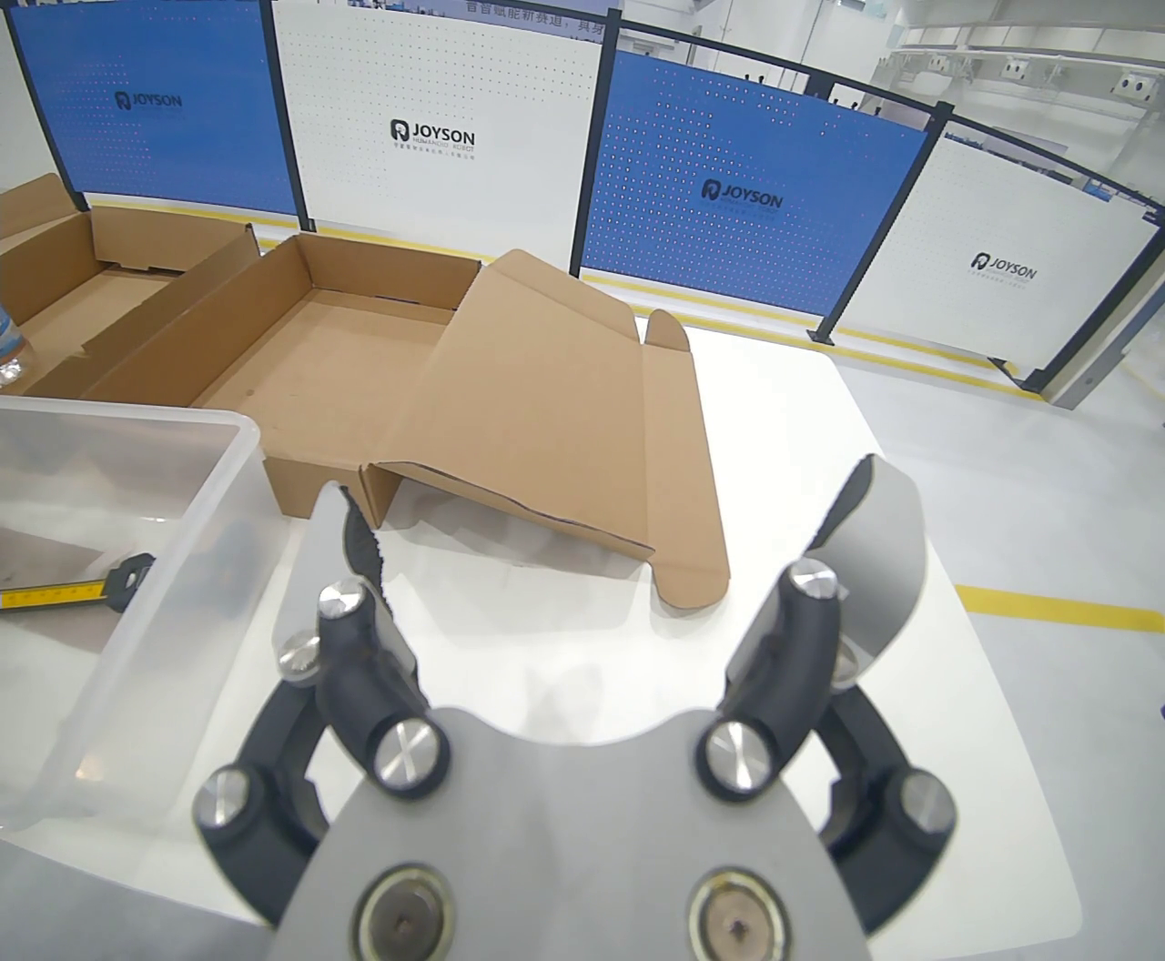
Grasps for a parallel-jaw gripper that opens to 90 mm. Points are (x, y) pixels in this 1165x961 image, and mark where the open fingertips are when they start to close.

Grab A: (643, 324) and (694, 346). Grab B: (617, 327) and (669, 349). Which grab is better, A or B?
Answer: A

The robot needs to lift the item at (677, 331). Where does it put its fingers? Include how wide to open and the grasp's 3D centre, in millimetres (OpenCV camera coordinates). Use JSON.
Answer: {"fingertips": [[639, 333], [691, 340]], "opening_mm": 67, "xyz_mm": [109, -158, 542]}

